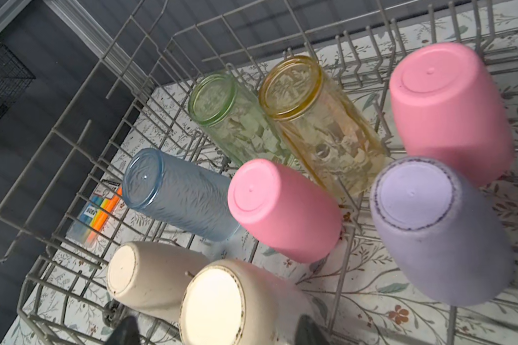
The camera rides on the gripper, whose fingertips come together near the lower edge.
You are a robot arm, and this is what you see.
**Question:** How far does the hand have to reach forward to get level with the pink cup near [282, 207]?
**Answer:** 16.9 cm

**Question:** How far is the beige cup near [152, 270] from the end of the gripper fingers?
**Answer:** 26.4 cm

**Question:** The pink cup near [282, 207], left of the hand or right of it?
**Answer:** Right

